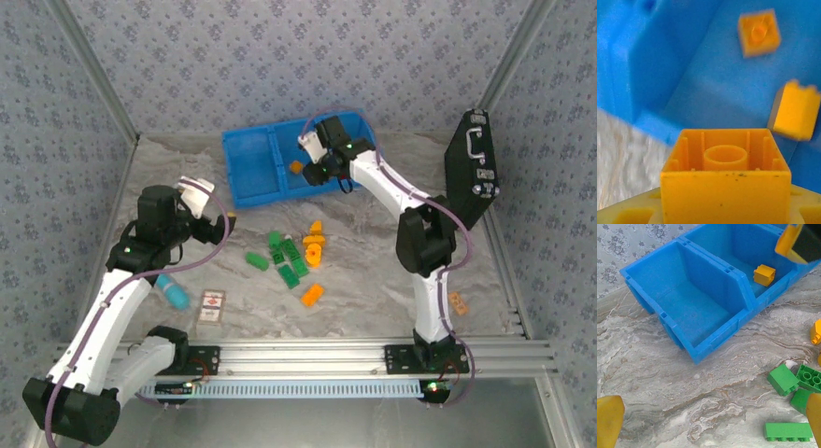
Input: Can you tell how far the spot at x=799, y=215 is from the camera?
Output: 6.6 cm.
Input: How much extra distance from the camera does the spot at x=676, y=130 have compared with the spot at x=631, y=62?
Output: 4.3 cm.
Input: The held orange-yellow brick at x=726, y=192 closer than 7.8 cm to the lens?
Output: Yes.
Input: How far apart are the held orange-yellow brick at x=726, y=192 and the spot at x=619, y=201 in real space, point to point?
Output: 19.6 cm.
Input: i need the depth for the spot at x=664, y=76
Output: 18.6 cm.
